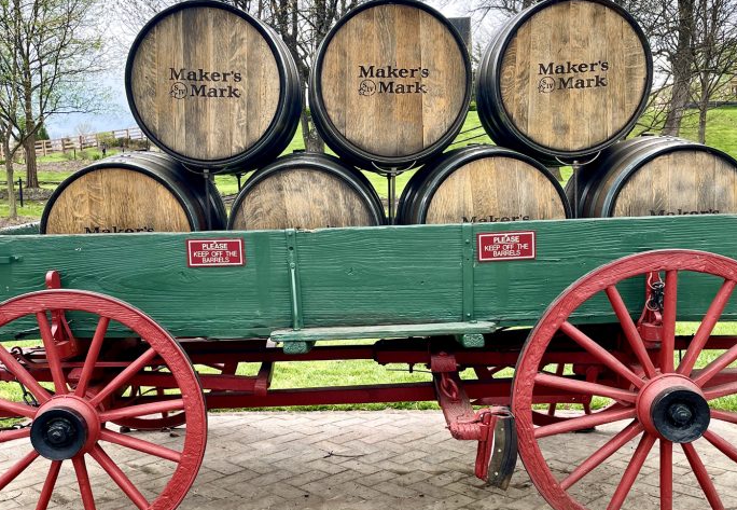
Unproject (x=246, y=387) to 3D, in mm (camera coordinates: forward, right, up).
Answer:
(3298, -563, -611)

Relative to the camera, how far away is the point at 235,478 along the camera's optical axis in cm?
397

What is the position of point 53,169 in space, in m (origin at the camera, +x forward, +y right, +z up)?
(32.52, -14.16, 3.82)

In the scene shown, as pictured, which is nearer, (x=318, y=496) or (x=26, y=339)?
(x=26, y=339)

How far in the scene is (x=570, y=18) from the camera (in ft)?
10.6

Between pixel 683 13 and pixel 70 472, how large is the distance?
1326 cm

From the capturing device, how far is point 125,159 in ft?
10.6

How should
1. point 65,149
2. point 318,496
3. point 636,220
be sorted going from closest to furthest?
point 636,220
point 318,496
point 65,149

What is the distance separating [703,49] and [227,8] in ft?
42.2

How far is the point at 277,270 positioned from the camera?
118 inches

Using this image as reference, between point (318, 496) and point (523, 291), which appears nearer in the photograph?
point (523, 291)

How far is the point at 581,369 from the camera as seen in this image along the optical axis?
11.9 ft

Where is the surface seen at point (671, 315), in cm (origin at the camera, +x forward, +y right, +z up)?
(287, 123, -24)

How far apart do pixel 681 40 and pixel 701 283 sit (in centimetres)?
1197

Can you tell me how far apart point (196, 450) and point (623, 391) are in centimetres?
179

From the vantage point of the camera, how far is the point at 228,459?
425cm

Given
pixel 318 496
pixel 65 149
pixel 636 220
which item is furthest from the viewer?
pixel 65 149

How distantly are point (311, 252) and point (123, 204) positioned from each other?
883 mm

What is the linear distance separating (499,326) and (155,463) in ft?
7.69

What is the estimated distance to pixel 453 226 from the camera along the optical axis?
2959 millimetres

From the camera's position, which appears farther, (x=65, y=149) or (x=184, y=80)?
(x=65, y=149)

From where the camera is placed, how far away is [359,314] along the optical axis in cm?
302

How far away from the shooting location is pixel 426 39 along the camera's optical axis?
3.24 m
